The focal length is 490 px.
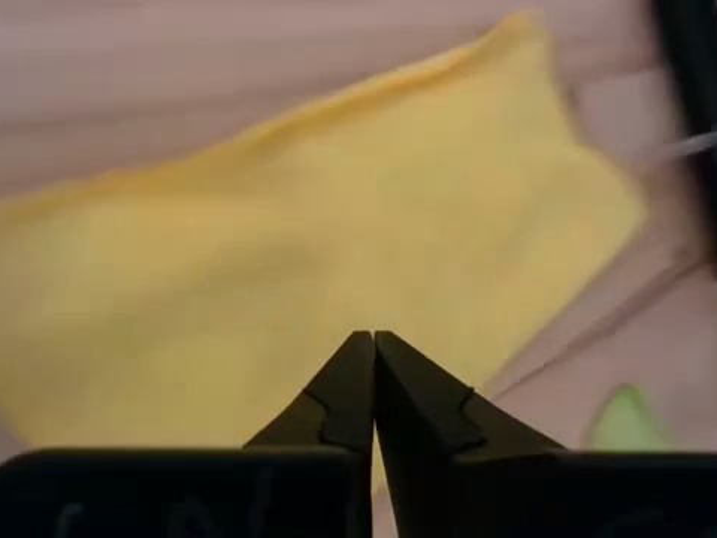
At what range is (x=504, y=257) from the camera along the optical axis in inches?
10.03

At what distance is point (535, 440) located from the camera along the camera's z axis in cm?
6.2

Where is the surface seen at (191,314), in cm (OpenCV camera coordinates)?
(-5.9, 1.6, 16.7)

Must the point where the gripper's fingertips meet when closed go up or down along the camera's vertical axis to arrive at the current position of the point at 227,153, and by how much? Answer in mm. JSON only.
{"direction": "up", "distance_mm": 64}

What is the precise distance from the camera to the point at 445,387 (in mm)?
77

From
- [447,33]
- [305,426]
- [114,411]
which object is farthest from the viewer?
[447,33]

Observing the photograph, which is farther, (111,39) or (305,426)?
(111,39)

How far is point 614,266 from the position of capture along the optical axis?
1.005 ft

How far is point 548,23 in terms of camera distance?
0.987 feet

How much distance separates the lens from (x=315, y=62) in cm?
20.8

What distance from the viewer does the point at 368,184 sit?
213 mm

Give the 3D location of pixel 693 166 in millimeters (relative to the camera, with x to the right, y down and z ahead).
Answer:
(250, -76, 373)

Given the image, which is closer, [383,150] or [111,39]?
[111,39]

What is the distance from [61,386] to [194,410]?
0.141 feet

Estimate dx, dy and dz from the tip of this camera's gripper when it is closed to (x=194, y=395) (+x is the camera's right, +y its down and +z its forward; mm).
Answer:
(-61, 24, 55)

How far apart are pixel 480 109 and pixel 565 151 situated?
0.072 metres

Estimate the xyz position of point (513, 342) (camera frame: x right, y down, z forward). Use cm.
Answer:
(7.9, 3.8, 25.1)

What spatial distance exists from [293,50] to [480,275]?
5.36 inches

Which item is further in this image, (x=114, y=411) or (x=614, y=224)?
(x=614, y=224)

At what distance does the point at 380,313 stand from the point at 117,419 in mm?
109

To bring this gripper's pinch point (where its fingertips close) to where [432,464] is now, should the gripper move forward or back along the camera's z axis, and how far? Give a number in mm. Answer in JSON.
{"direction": "back", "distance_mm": 45}

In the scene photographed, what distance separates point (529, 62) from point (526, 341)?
160 mm

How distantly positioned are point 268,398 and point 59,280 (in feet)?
0.271

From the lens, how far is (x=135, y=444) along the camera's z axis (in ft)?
0.501

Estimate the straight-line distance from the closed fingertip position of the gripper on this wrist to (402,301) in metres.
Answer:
0.108

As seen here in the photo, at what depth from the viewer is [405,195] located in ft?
0.736

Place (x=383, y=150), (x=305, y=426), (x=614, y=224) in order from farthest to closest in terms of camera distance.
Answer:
(x=614, y=224), (x=383, y=150), (x=305, y=426)
